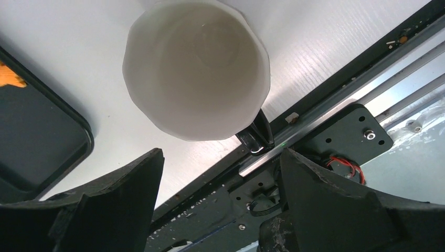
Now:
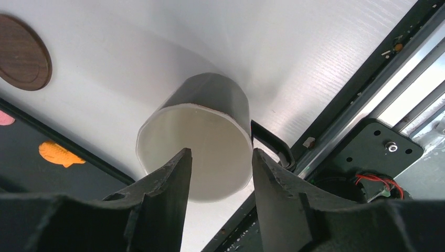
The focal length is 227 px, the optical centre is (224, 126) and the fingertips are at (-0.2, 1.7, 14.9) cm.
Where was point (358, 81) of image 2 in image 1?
[355, 66]
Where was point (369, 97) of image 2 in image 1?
[362, 83]
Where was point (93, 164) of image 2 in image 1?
[38, 89]
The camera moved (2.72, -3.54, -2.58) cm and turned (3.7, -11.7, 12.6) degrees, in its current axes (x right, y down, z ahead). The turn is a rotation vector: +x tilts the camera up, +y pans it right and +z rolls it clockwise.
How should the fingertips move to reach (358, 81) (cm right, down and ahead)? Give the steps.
Same point in image 1: (355, 66)
Lens distortion: small
Corrected for the turn = (355, 66) rotated by (-3.7, 11.7, -12.6) degrees = (404, 38)
Disparity in x = 404 - 358 = 46 px
Pixels from centre = 404 - 224 = 180 px
Depth = (focal length · move right - pixels from centre · move ahead) / disparity = (227 · 2.72 - 180 · (-2.58)) / 46 = (617.44 - (-464.4)) / 46 = 1081.84 / 46 = 23.5 cm
Right of the camera = (x - centre x) · depth / focal length = (358 - 224) · 23.5 / 227 = 13.9 cm
Down from the camera = (y - centre y) · depth / focal length = (81 - 126) · 23.5 / 227 = -4.7 cm
Offset = (right, down, depth) - fingertips = (13.9, -4.7, 23.5) - (-0.2, 1.7, 14.9) = (14.1, -6.4, 8.6) cm
Between the fingers? no
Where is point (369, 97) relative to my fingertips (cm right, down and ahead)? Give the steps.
Same point in image 1: (362, 83)
Lens distortion: small
Corrected for the turn = (362, 83) rotated by (-3.7, 11.7, -12.6) degrees = (418, 54)
Disparity in x = 418 - 369 = 49 px
Pixels from centre = 418 - 224 = 194 px
Depth = (focal length · move right - pixels from centre · move ahead) / disparity = (227 · 2.72 - 194 · (-2.58)) / 49 = (617.44 - (-500.52)) / 49 = 1117.96 / 49 = 22.8 cm
Right of the camera ≈ 14.7 cm
Down from the camera ≈ -2.9 cm
Offset = (right, down, depth) - fingertips = (14.7, -2.9, 22.8) - (-0.2, 1.7, 14.9) = (14.9, -4.6, 7.9) cm
Between the fingers? no
